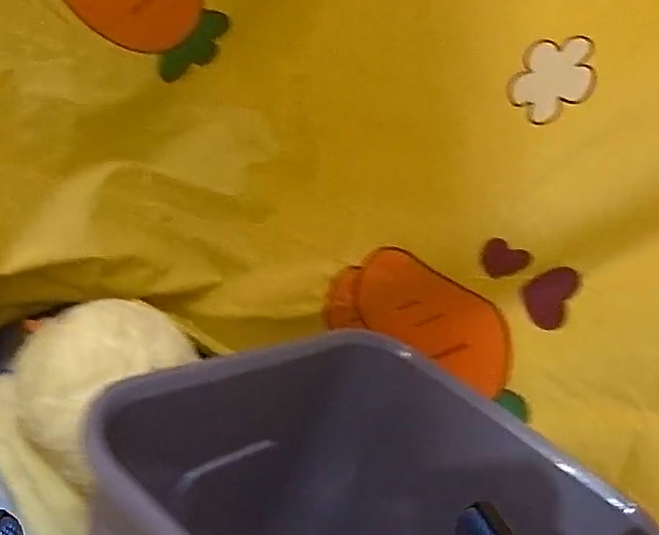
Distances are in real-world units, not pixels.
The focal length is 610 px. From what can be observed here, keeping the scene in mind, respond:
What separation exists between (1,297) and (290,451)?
0.867 feet

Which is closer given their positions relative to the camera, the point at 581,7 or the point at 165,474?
the point at 165,474

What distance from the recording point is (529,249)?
399mm

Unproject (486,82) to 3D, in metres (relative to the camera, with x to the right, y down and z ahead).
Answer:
(0.114, -0.133, 0.408)

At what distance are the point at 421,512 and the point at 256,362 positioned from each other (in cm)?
16.0

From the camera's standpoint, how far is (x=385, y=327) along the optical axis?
0.472 meters

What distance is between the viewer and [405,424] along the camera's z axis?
359mm

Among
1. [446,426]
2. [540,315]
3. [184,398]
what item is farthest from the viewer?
[540,315]

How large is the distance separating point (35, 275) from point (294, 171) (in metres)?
0.228

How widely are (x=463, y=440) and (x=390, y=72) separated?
0.901ft

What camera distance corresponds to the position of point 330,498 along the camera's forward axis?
37.7 cm

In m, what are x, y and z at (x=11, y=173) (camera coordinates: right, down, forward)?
(-0.223, -0.074, 0.385)

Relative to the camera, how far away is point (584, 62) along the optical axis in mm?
363

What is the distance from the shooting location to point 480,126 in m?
0.410

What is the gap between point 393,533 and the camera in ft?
1.179

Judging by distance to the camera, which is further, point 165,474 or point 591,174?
point 591,174

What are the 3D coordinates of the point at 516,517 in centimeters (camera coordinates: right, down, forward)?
(11.5, 14.2, 32.3)

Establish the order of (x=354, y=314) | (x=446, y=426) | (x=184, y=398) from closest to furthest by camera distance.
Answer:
(x=184, y=398) < (x=446, y=426) < (x=354, y=314)

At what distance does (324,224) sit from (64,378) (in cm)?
24.8

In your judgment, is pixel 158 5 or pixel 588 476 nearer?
pixel 588 476

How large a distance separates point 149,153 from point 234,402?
26.7 centimetres

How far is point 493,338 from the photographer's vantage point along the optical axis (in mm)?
452

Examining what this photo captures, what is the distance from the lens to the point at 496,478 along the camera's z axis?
0.330 meters
